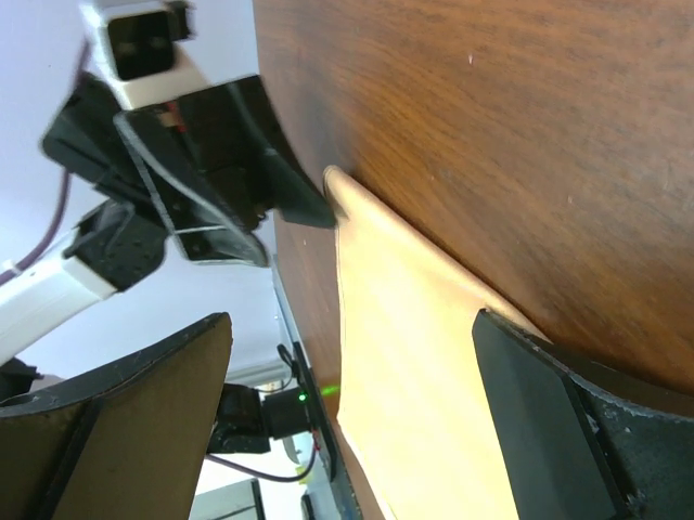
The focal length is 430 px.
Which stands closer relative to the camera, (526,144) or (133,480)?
(133,480)

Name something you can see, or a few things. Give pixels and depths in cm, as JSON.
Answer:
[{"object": "napkin", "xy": [423, 368], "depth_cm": 20.9}]

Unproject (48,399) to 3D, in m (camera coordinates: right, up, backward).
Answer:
(-0.052, -0.022, -0.071)

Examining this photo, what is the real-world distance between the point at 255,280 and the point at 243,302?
59mm

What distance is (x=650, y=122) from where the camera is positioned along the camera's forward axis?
83 mm

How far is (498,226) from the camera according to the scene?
136 millimetres

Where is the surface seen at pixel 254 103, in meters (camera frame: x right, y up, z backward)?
(-0.067, 0.108, -0.280)

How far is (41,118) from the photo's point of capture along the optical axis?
1.716 feet

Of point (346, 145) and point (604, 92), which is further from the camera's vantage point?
point (346, 145)

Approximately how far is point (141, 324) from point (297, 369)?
33.7 cm

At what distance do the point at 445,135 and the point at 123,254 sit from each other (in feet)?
1.000

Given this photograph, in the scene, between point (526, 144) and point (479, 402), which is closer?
point (526, 144)

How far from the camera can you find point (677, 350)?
0.087 m

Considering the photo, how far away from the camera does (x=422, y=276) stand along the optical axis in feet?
0.619

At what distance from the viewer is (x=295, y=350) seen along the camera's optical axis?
64.9 cm

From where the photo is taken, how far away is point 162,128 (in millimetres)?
254

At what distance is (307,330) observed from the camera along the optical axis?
573 mm

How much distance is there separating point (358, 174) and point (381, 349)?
10.9cm
